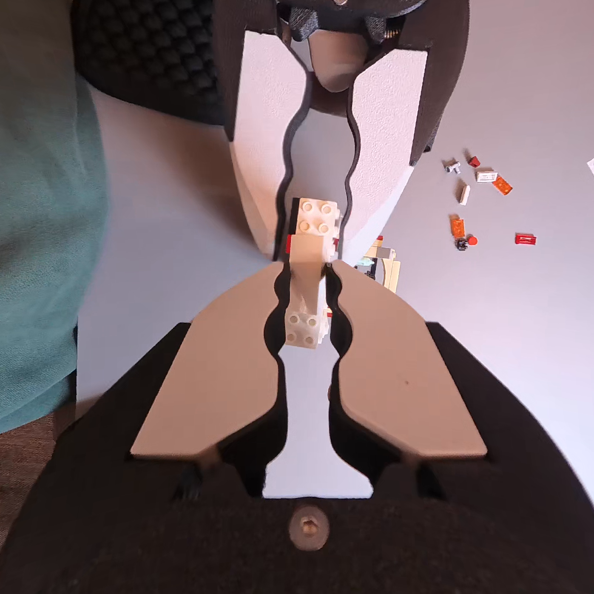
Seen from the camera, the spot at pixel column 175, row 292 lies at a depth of 337 millimetres.
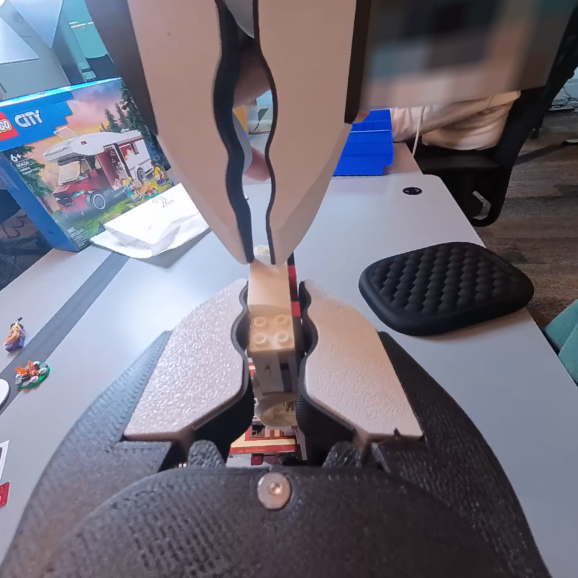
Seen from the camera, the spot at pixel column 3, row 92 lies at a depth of 3457 millimetres.
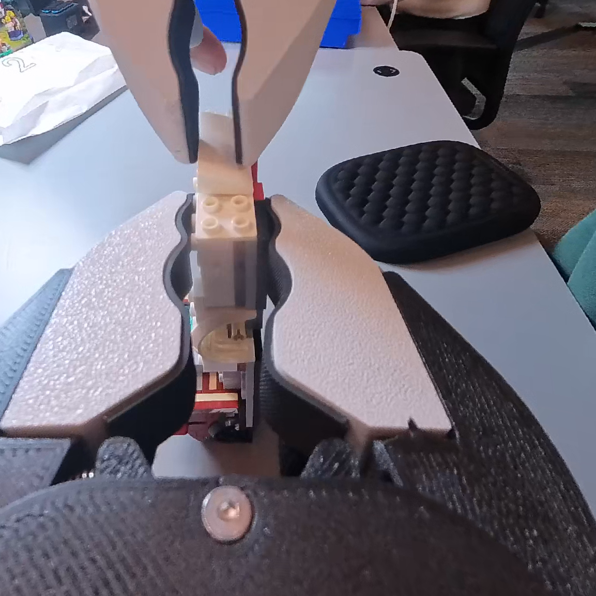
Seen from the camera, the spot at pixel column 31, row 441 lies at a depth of 60 millimetres.
